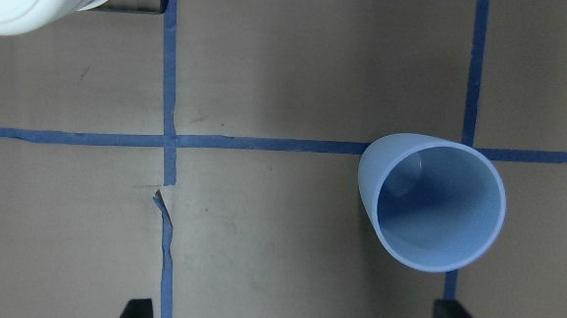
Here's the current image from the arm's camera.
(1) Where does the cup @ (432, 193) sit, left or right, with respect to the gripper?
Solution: right
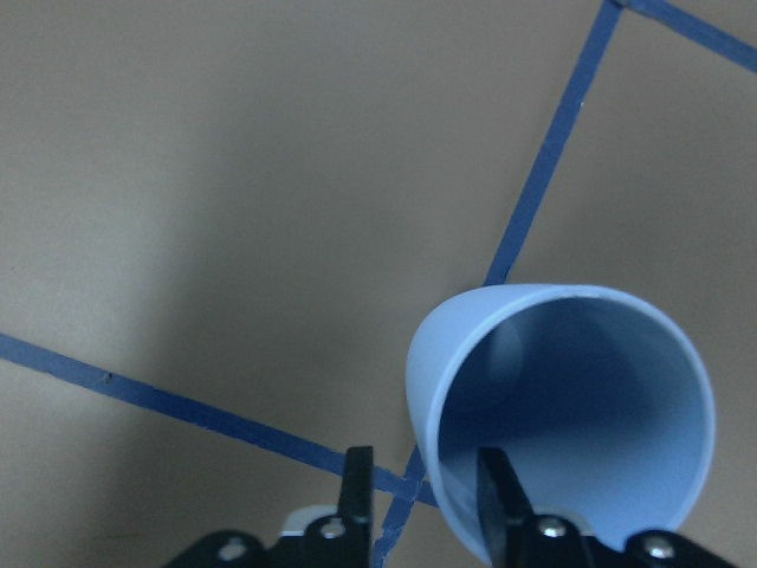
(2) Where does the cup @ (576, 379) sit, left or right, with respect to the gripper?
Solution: right
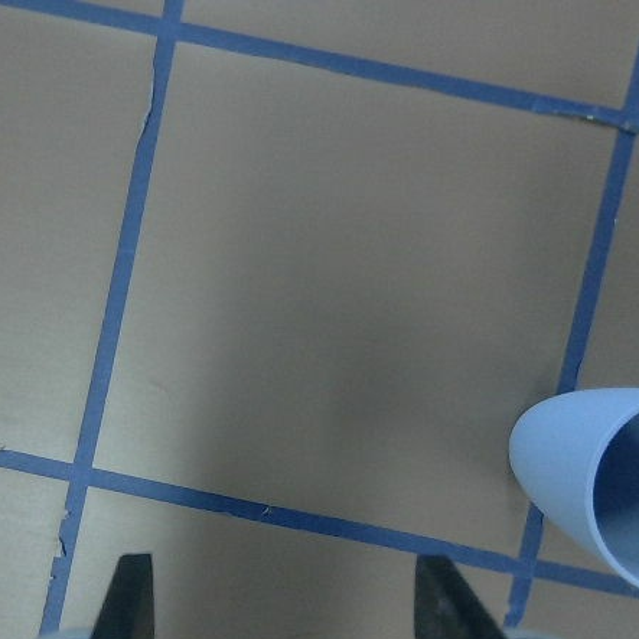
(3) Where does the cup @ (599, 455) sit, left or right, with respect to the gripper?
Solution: right
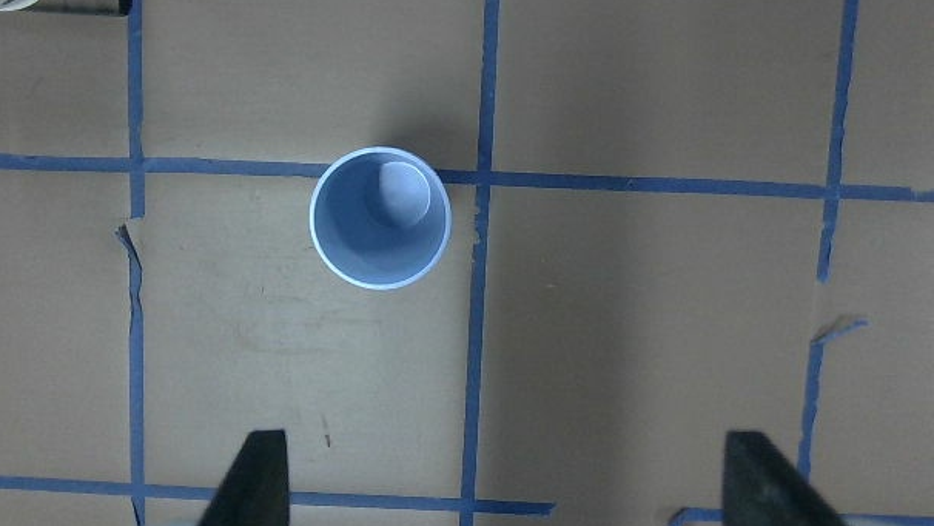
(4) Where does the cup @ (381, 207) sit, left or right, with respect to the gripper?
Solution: left
